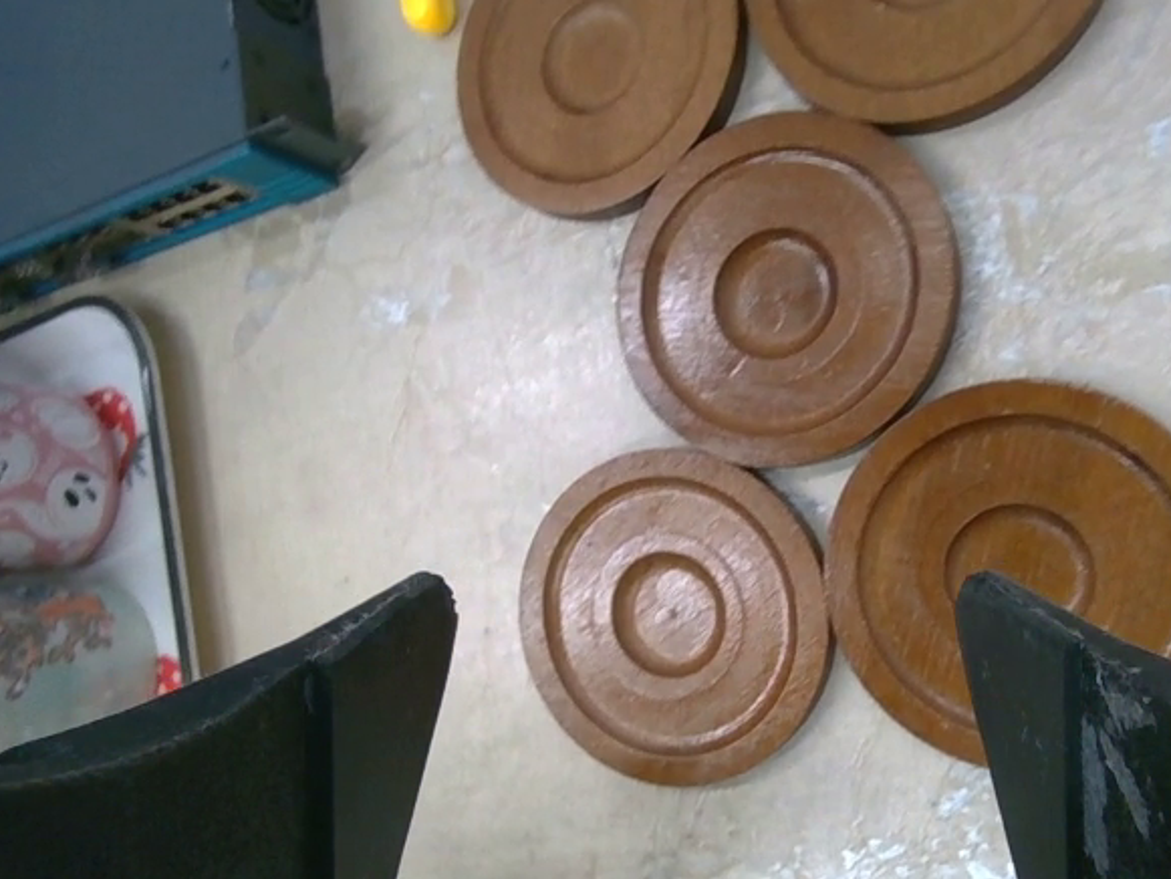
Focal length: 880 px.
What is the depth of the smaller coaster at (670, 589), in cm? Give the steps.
Actual size ≈ 10.8 cm
Edges: (648, 451), (698, 782)
Apparent size = √((698 − 648)² + (782 − 451)²) = 335 px
Distance = focal length × actual size ÷ apparent size = 880 × 10.8 ÷ 335 = 28.4 cm
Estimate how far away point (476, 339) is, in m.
0.326
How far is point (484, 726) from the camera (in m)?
0.326
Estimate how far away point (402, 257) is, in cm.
34.0
